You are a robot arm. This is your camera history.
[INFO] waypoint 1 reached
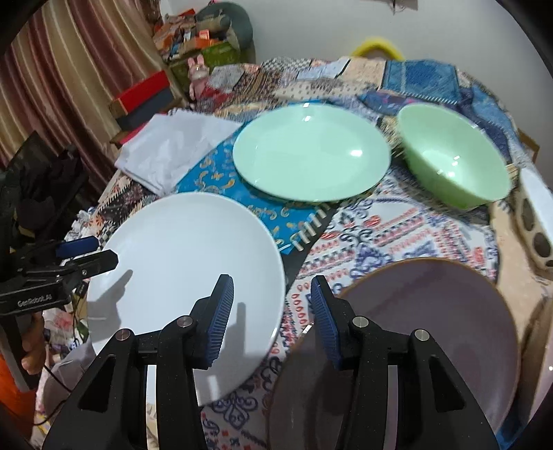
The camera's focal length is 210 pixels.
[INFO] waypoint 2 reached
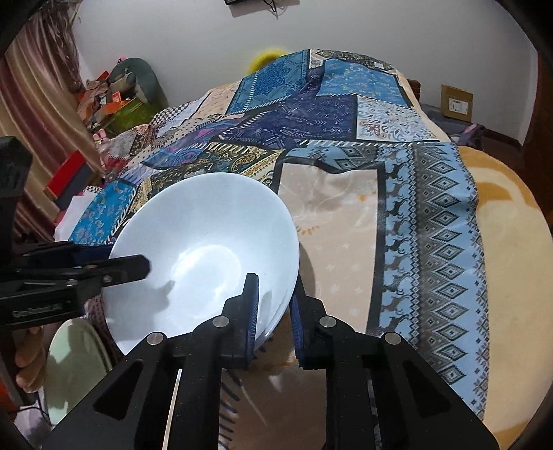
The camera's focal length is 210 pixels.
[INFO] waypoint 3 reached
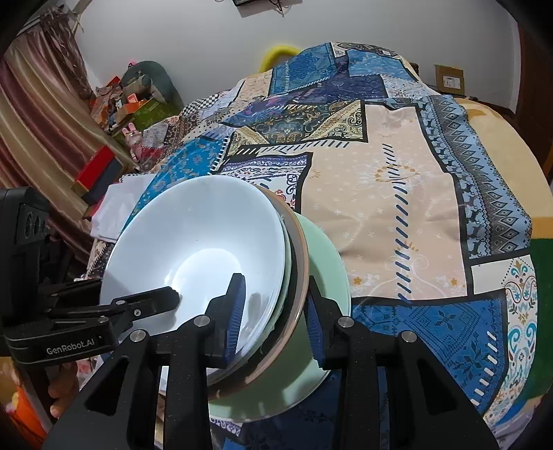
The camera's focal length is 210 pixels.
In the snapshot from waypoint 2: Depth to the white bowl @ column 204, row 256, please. Roughly 6.6 inches.
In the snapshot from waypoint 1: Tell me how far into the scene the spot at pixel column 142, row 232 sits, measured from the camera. It's 7.7 inches away.
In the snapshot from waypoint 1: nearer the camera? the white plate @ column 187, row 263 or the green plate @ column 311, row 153 The white plate is nearer the lens.
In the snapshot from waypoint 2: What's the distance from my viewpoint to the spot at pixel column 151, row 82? That's 44.0 inches.
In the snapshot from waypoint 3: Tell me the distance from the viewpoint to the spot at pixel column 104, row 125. About 47.0 inches.
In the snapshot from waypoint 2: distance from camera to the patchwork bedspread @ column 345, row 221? The depth is 6.5 inches.
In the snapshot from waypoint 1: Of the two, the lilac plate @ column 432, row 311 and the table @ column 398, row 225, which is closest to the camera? The lilac plate is closer.
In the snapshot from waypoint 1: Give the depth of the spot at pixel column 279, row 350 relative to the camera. Roughly 5.1 inches from the viewpoint.
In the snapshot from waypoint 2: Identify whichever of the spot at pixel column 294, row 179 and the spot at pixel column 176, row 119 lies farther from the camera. The spot at pixel column 176, row 119, by depth.
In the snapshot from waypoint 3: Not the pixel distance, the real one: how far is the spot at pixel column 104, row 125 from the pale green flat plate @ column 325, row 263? It's about 76.9 inches.
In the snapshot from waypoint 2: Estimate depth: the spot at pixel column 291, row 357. The spot at pixel column 291, row 357 sits about 4.2 inches away.
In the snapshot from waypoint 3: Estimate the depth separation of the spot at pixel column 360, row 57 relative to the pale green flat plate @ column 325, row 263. Depth difference is 12.4 inches.
